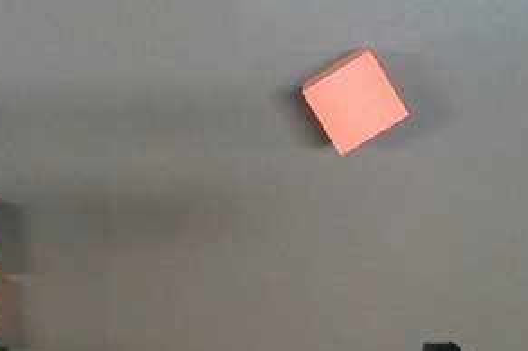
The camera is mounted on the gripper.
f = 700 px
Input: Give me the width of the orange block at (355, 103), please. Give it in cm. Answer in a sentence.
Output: To grasp the orange block at (355, 103), the gripper must open about 6.3 centimeters.
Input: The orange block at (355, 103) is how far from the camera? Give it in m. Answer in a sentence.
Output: The z-distance from the camera to the orange block at (355, 103) is 0.542 meters.
